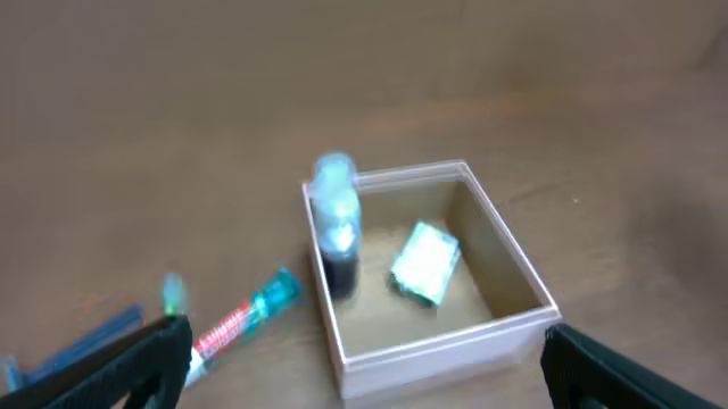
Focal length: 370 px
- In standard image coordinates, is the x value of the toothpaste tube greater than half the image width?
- no
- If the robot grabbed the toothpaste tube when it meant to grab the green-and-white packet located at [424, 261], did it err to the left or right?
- left
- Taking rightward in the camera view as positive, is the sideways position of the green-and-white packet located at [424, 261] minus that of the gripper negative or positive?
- positive
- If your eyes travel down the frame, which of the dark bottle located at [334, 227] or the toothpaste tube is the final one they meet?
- the toothpaste tube
